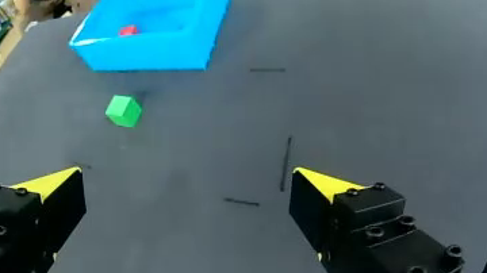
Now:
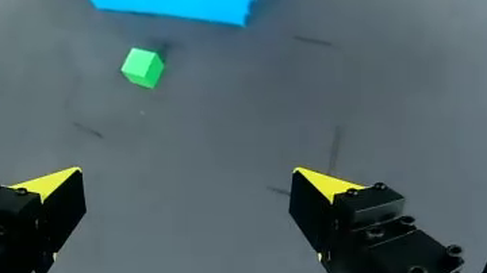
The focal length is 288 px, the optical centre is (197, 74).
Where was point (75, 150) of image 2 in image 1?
hidden
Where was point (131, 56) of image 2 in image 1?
[113, 101]
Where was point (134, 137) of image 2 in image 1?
[117, 168]
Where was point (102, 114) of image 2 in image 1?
[93, 152]
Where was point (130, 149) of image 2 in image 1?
[113, 178]
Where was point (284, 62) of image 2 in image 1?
[242, 91]
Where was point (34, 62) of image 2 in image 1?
[43, 117]
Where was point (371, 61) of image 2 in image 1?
[325, 75]
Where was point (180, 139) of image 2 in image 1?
[153, 166]
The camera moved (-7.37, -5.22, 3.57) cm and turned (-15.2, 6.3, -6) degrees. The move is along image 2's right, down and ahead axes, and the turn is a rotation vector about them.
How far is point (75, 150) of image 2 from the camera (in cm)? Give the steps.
In image 1: hidden, so can't triangulate
Depth by eye: about 30.0 cm
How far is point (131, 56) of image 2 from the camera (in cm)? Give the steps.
In image 1: (113, 101)
Lens distortion: small
Corrected for the turn = (113, 101) rotated by (15.2, -6.3, 6) degrees = (77, 12)
Shift in x = 77 - 131 = -54 px
Pixels from centre = 77 - 197 = -120 px
Depth = (focal length * move right - pixels from centre * move ahead) / shift = (288 * (-7.37) - (-120) * 3.57) / (-54) = (-2122.56 - (-428.4)) / (-54) = -1694.16 / (-54) = 31.4 cm
